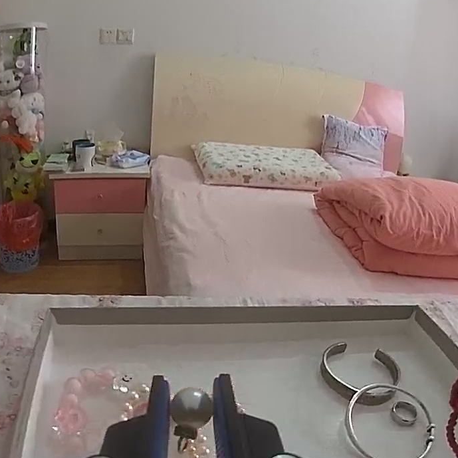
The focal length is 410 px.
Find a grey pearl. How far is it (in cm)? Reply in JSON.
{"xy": [191, 405], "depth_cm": 12.1}
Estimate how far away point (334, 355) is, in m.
0.318
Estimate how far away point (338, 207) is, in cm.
144.8
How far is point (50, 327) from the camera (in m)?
0.288
